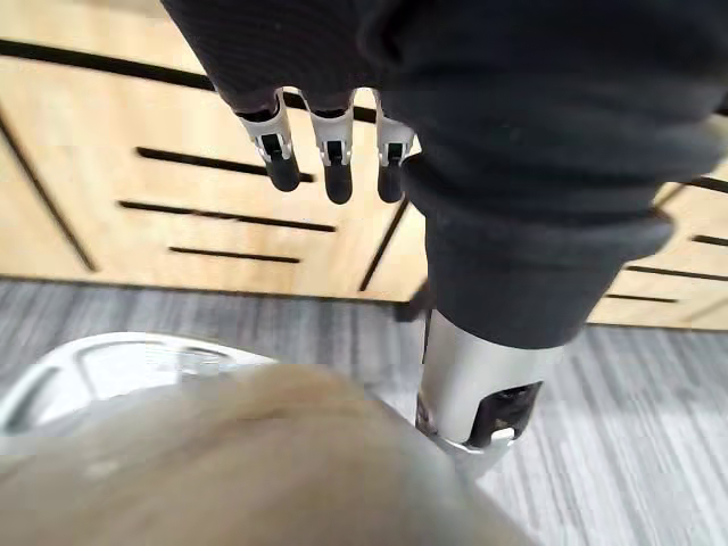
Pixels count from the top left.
> please estimate depth for the spot at pixel [590, 190]
A) 0.117m
B) 0.065m
B
> please estimate depth for the spot at pixel [304, 18]
A) 0.094m
B) 0.061m
B
> please estimate depth for the spot at pixel [681, 160]
A) 0.021m
B) 0.036m
C) 0.102m
D) 0.060m
D
> please estimate depth for the spot at pixel [47, 501]
A) 0.145m
B) 0.033m
C) 0.070m
D) 0.301m
A
> please estimate depth for the spot at pixel [445, 423]
A) 0.214m
B) 0.144m
C) 0.319m
B
